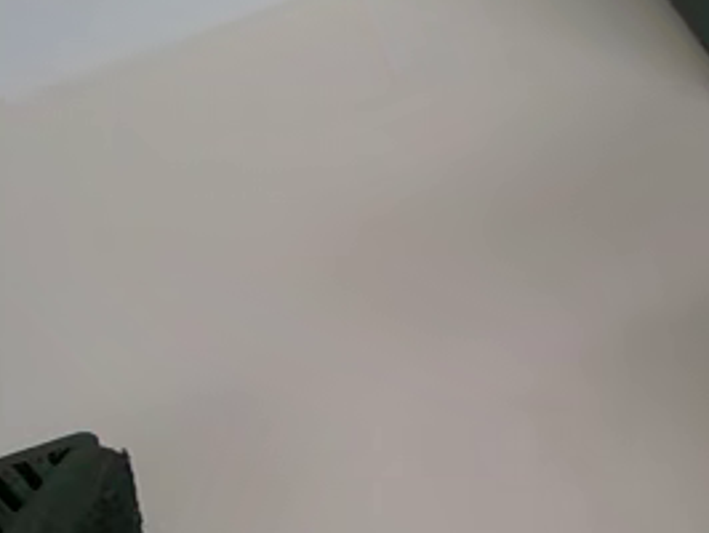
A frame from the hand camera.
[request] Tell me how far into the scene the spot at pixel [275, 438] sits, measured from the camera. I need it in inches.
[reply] 13.4 in
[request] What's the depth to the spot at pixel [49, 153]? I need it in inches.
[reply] 16.1 in
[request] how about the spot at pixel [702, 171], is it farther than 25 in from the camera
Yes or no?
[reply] no
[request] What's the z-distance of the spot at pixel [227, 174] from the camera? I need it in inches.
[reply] 15.6 in
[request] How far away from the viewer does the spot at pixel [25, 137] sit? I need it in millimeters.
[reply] 412 mm
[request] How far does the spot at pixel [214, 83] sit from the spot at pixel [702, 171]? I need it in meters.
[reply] 0.188 m
